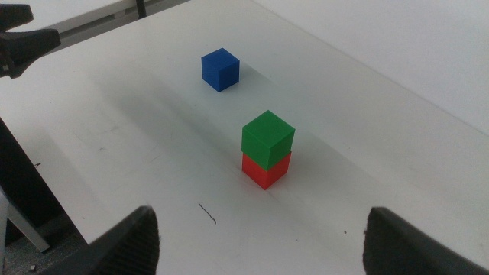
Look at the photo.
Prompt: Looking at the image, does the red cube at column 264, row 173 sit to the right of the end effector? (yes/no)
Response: yes

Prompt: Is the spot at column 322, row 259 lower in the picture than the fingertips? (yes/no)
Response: Yes.

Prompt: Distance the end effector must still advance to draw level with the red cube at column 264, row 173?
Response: About 340 mm.

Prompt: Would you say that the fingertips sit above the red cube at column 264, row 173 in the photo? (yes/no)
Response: No.

